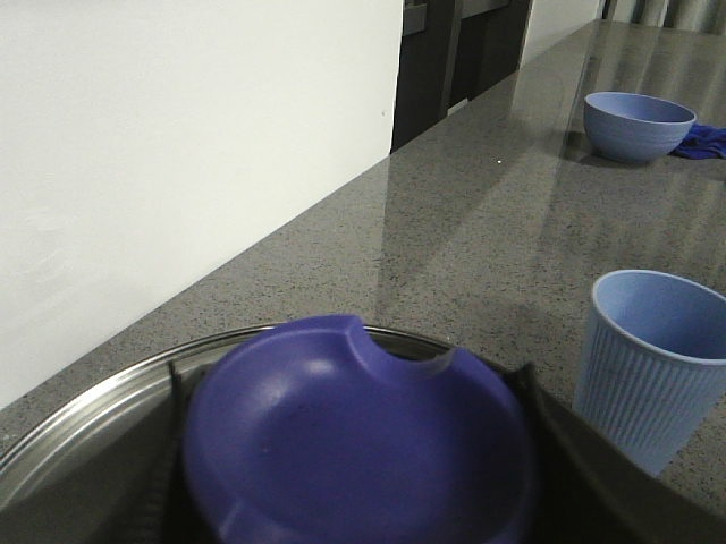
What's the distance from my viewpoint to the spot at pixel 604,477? 2.8 in
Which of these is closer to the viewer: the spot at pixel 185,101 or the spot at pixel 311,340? the spot at pixel 311,340
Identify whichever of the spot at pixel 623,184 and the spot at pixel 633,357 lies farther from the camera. the spot at pixel 623,184
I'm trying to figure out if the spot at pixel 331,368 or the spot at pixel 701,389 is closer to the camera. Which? the spot at pixel 331,368
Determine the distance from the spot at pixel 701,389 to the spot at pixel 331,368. 9.6 in
